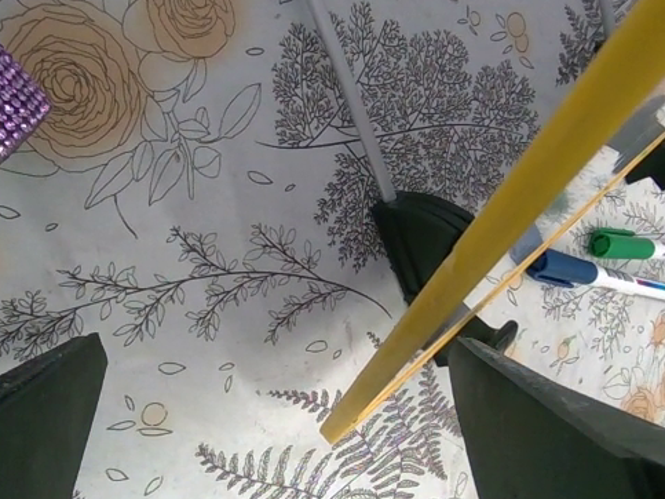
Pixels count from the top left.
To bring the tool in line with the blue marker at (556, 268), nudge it right.
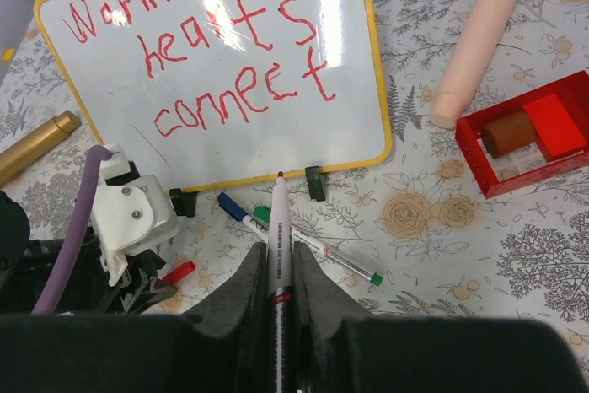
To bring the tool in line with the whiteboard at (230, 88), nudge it left.
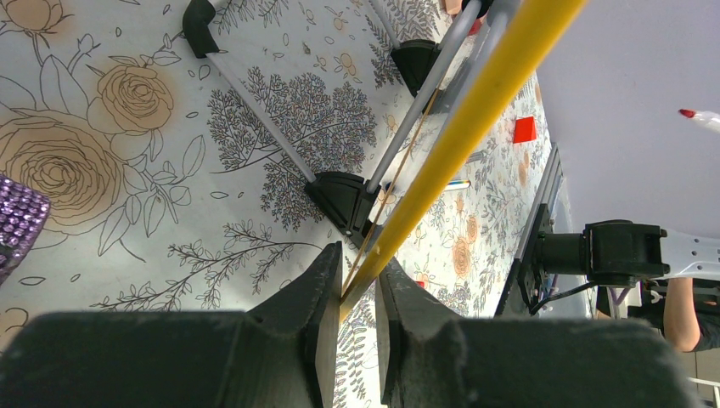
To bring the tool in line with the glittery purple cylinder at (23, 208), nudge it left.
